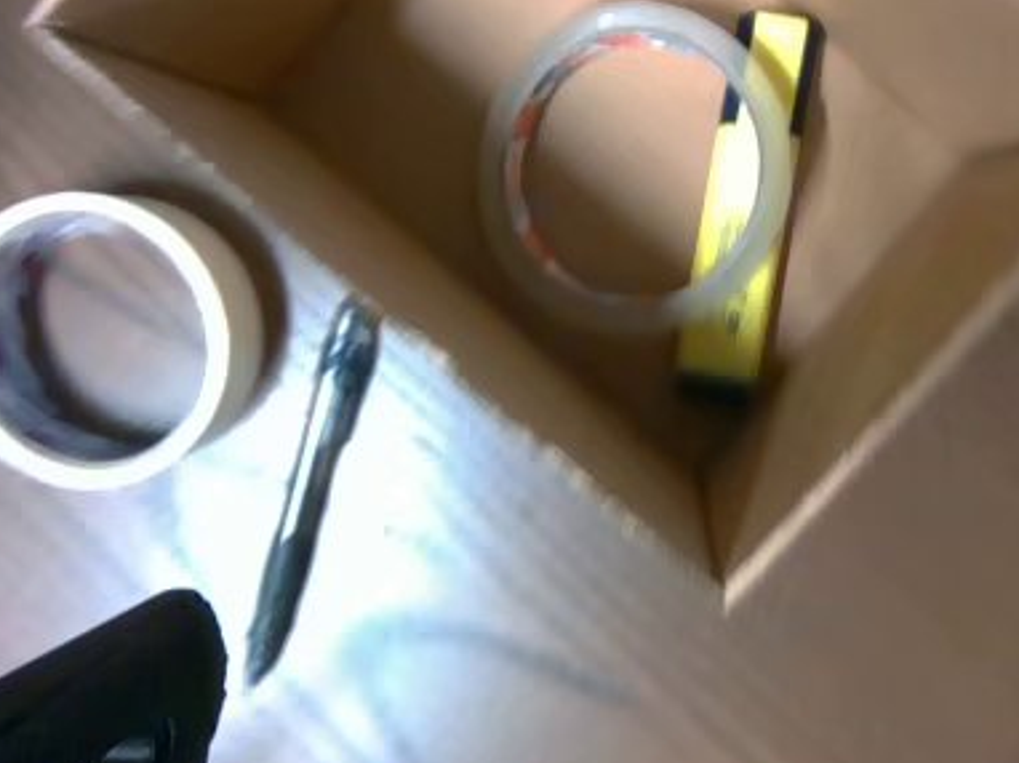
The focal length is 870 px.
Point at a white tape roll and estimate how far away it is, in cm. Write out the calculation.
Position in the image: (81, 460)
Opposite edges: (98, 196), (98, 489)
Size in pixels = 489 - 196 = 293 px
Real size ≈ 9.0 cm
Distance from the camera = focal length * real size / size in pixels = 870 * 9.0 / 293 = 26.7 cm
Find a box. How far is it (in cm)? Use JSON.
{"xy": [300, 9], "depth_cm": 25.1}
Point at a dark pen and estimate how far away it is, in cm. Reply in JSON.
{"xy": [353, 340], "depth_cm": 28.1}
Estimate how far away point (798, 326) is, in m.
0.275
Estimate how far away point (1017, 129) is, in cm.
22.3
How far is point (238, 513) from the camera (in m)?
0.292
